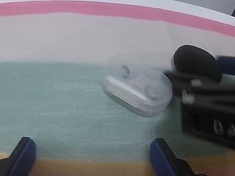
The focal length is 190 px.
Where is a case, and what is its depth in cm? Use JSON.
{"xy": [136, 89], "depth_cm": 15.0}
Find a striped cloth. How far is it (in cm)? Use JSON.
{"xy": [31, 99], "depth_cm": 14.2}
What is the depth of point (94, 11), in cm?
21.5
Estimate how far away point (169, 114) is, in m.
0.139
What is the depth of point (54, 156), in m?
0.118
